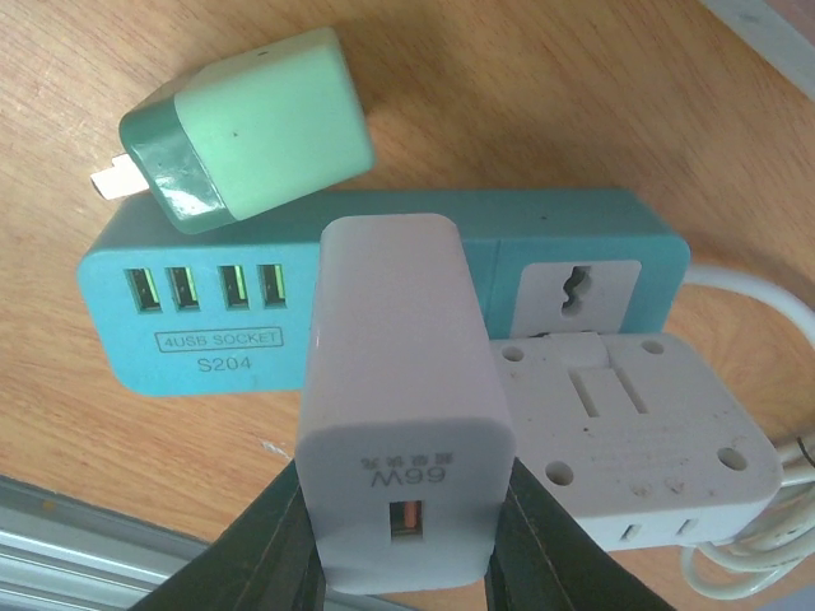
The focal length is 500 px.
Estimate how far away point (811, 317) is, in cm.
18.0
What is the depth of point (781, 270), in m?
0.181
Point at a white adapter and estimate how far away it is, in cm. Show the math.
Pixel: (405, 438)
Edges: (300, 408), (505, 397)
Span in pixels = sqrt((505 - 300)^2 + (408 - 397)^2) = 205 px
Actual span: about 2.6 cm
Depth = focal length * actual span / span in pixels = 500 * 2.6 / 205 = 6.3 cm
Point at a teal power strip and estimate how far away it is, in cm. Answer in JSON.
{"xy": [205, 312], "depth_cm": 12.7}
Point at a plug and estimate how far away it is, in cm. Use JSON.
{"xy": [247, 134], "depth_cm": 9.4}
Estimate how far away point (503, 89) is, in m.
0.133
